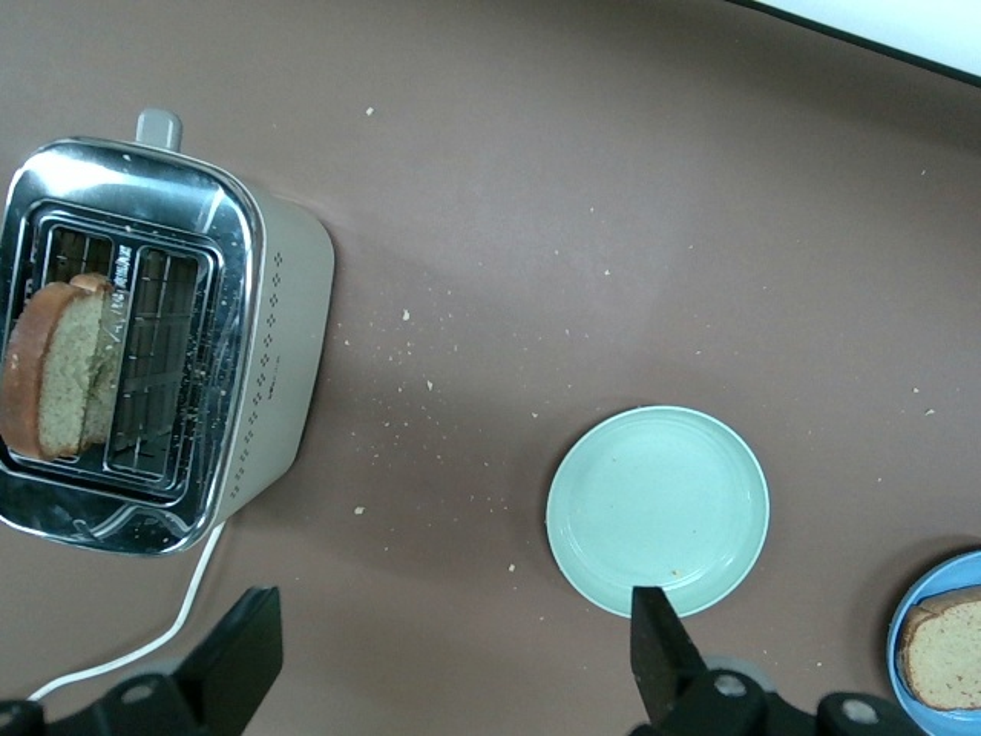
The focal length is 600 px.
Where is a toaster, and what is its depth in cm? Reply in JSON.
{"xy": [219, 269], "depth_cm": 34.7}
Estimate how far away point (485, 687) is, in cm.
57.1
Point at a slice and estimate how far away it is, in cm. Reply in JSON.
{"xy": [49, 368], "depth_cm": 30.9}
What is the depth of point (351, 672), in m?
0.569
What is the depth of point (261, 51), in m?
0.503
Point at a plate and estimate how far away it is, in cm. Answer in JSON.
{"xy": [659, 499], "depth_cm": 54.2}
